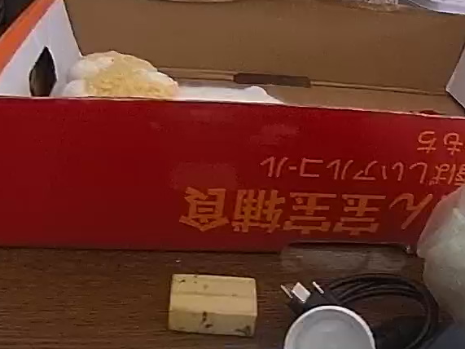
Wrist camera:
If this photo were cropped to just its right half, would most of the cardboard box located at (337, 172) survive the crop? yes
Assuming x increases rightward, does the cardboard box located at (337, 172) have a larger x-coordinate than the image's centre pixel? yes
